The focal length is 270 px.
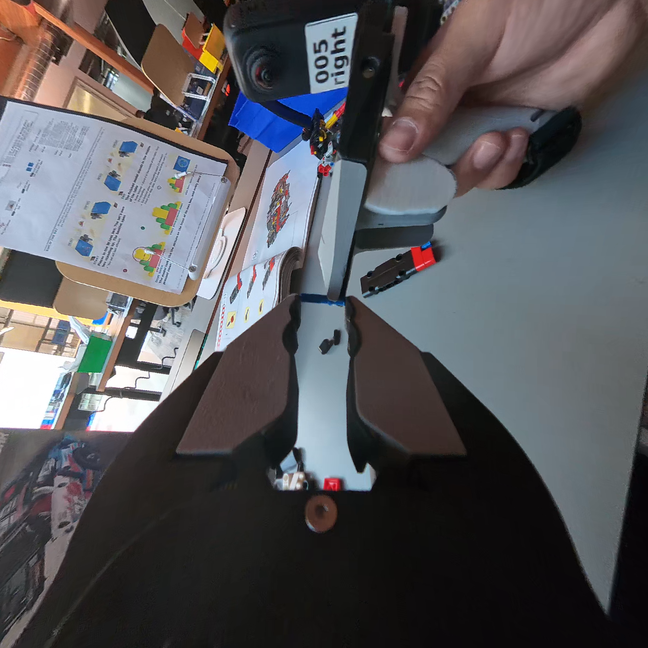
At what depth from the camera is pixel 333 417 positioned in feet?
0.824

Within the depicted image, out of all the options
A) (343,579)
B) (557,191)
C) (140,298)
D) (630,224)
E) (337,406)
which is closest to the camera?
(343,579)

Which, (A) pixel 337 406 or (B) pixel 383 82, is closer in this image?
(B) pixel 383 82

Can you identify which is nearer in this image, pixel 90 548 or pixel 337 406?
pixel 90 548

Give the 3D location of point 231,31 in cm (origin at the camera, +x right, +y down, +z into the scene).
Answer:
(-5.2, -16.4, 15.2)

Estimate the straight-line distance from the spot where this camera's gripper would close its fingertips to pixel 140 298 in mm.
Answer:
475

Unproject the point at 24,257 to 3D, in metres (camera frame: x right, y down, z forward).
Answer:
(-1.282, -0.285, 1.163)

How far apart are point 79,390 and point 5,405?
4.635m

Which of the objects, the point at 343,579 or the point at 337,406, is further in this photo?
the point at 337,406

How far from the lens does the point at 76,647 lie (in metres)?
0.036

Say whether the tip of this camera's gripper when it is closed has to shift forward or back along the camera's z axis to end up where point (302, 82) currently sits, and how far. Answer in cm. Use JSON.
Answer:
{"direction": "forward", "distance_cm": 2.9}

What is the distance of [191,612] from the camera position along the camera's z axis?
0.039 metres

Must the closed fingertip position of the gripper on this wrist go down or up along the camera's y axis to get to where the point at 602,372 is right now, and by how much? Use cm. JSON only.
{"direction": "down", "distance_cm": 3.9}

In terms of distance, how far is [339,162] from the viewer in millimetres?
124

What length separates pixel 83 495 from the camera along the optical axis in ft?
1.552

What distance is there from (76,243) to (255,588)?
636mm

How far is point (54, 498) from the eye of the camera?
0.449 metres

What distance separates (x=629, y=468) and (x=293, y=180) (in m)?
0.503

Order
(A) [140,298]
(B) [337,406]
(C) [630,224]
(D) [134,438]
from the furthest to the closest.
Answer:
(A) [140,298] → (B) [337,406] → (C) [630,224] → (D) [134,438]

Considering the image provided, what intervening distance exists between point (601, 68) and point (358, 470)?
0.840ft

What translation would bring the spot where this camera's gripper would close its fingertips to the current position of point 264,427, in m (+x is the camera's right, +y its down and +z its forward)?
(-0.015, 0.041, -0.083)

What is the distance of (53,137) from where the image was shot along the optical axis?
50.9cm

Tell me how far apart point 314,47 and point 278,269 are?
0.210 m

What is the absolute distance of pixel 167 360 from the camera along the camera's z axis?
2.913 metres

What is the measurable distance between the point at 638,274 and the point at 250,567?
0.201 m

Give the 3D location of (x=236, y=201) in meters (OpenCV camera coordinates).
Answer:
(-0.222, -0.310, 0.690)

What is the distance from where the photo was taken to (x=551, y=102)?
5.42 inches
